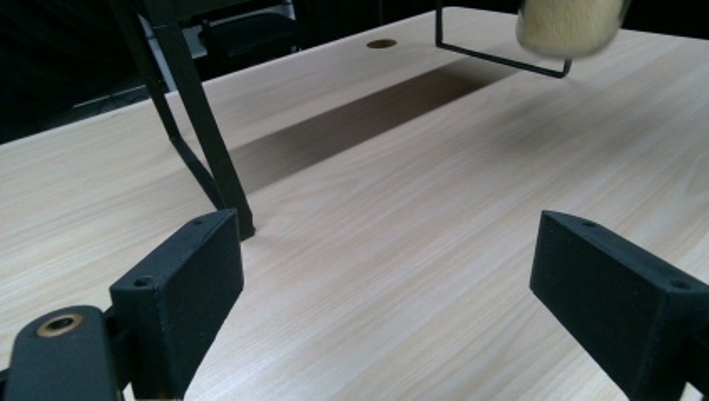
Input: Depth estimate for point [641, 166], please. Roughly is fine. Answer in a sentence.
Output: The z-distance from the camera to point [641, 166] is 20 centimeters.
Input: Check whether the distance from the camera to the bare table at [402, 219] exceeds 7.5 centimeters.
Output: Yes.
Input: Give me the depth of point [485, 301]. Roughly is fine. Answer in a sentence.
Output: As far as I can tell, point [485, 301] is 14 centimeters from the camera.
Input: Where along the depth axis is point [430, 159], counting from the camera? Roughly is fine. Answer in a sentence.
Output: The estimated depth of point [430, 159] from the camera is 22 centimeters.
